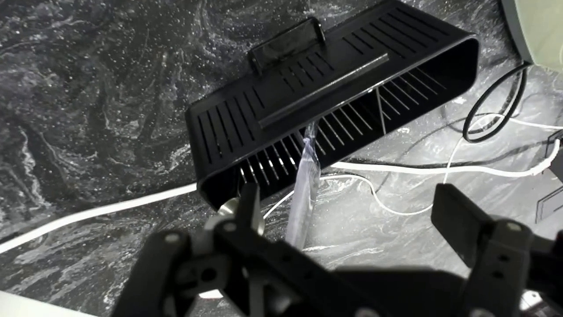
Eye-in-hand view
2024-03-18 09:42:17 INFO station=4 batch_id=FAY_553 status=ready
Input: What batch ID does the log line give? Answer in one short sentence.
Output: The batch ID is FAY_553.
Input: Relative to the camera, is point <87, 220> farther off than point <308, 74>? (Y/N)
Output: Y
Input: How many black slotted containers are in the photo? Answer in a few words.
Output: Just one.
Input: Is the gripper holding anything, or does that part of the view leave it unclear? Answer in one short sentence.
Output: It's unclear, because a clear plastic-looking strip runs down behind the dark gripper parts and its lower end is hidden.
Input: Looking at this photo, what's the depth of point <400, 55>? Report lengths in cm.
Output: Approximately 29.3 cm
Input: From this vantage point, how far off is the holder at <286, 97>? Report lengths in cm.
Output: Approximately 30.3 cm
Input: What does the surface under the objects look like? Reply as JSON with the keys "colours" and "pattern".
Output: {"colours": ["black", "grey", "white"], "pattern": "marbled"}
